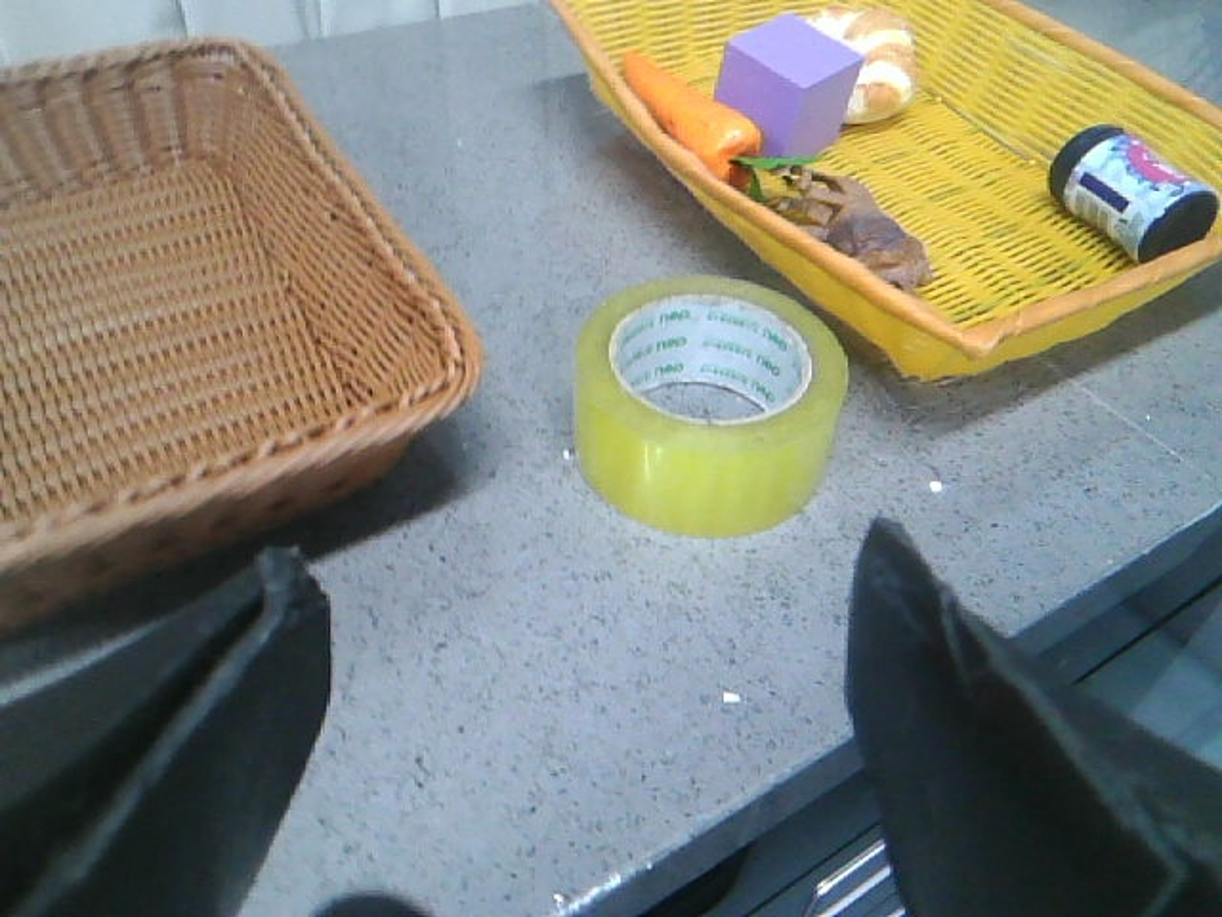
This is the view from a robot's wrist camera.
Question: Relative to the purple cube seen at column 787, row 75, does the tape belong to the foreground or the background of the shot?
A) the background B) the foreground
Answer: B) the foreground

Question: Where would you grab the brown wicker basket seen at column 231, row 342, its right or left side, to pull it out toward the nearest side edge of the image?
A) right B) left
Answer: B) left

Question: In a re-render with exponential distance fog, which would show weaker contrast, the tape or the purple cube seen at column 787, row 75?
A) the tape B) the purple cube
Answer: B) the purple cube

